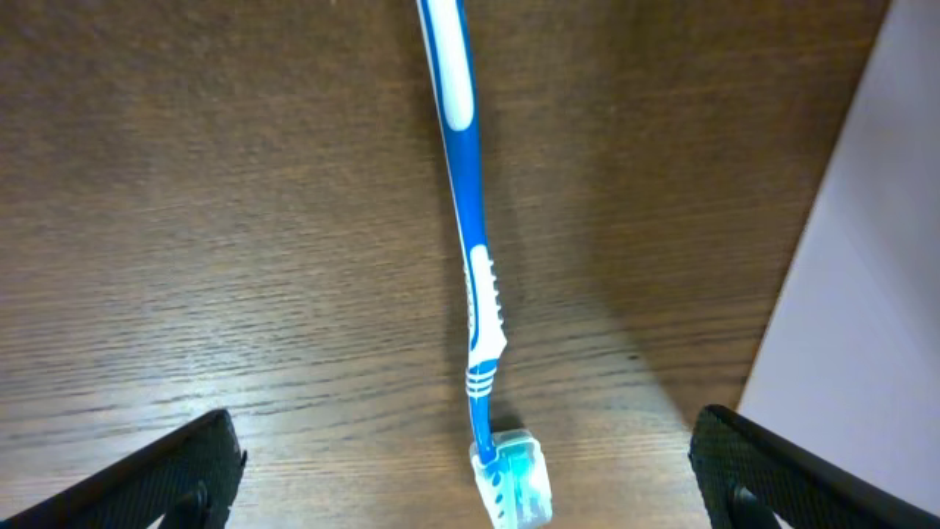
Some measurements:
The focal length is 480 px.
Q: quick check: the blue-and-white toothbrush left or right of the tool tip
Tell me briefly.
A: Right, judging by the image.
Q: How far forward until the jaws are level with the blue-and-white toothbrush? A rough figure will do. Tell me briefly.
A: It's 43 mm.
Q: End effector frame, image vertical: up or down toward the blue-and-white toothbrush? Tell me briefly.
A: I'd say down.
